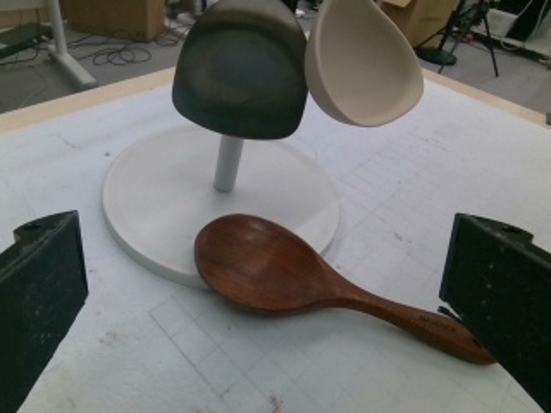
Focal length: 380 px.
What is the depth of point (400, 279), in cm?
29.3
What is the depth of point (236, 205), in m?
0.320
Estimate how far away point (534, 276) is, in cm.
6.5
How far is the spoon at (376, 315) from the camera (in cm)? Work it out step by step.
True size ~ 20.9 cm
Opposite edges: (197, 238), (490, 364)
Size in the image = sqrt((490 - 197)**2 + (364 - 238)**2) = 319 px
Depth = focal length * true size / size in the image = 380 * 20.9 / 319 = 24.9 cm
